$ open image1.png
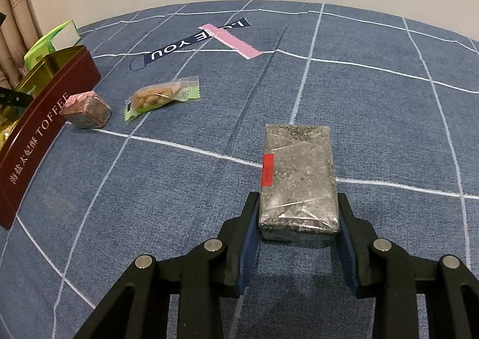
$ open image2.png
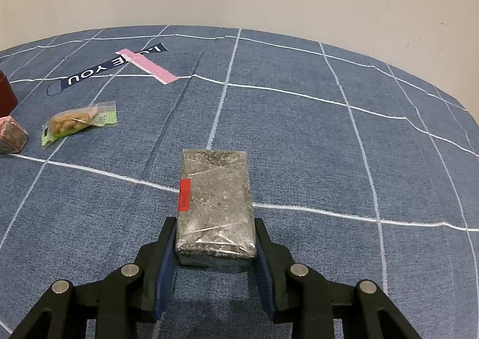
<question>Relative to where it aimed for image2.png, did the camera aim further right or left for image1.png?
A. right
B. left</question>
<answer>B</answer>
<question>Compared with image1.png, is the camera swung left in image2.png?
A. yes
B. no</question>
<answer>B</answer>
